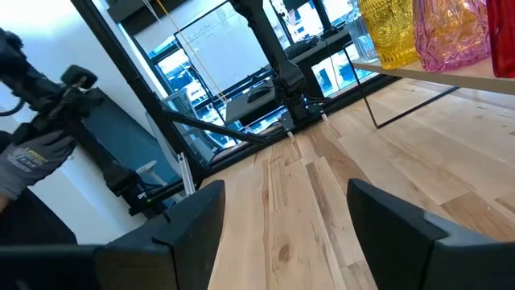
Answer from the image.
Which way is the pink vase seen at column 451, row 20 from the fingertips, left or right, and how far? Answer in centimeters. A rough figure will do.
With respect to the gripper tips, the lateral displacement of the pink vase seen at column 451, row 20 is 15 cm right.

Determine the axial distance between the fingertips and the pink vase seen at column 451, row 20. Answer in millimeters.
The along-axis distance from the fingertips to the pink vase seen at column 451, row 20 works out to 150 mm.

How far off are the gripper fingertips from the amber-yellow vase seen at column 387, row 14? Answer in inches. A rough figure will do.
The separation between the fingertips and the amber-yellow vase seen at column 387, row 14 measures 12 in.

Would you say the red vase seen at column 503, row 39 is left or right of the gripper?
To reach the red vase seen at column 503, row 39, the hand has to go right.

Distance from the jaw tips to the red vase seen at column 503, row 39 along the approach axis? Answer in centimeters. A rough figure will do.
Ignoring sideways offset, the red vase seen at column 503, row 39 is ahead of the fingertips along the gripper's axis by 9 cm.

